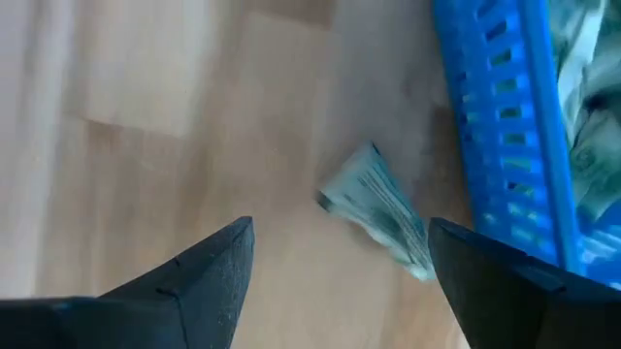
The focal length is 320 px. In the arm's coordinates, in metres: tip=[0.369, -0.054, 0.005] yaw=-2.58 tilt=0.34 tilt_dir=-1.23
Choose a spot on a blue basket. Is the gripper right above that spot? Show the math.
Blue basket: pixel (492, 30)
Where the gripper would land: (340, 222)
Error right in the image ~ 0.035 m
Error up in the image ~ 0.057 m
Image right, in the arm's axes = (cos(yaw), sin(yaw)) = (cos(-2.58), sin(-2.58)) = (-0.846, -0.533)
Image up, in the arm's axes = (-sin(yaw), cos(yaw)) = (0.533, -0.846)
Move = error right * image right + error up * image up = 0.035 * (-0.846, -0.533) + 0.057 * (0.533, -0.846) = (0.001, -0.067) m
Target = tip + move = (0.369, -0.054) + (0.001, -0.067) = (0.370, -0.121) m
Length of the move = sqrt(0.001**2 + (-0.067)**2) = 0.067 m
Lined up (within 0.02 m)? 0.067 >= 0.02, so no
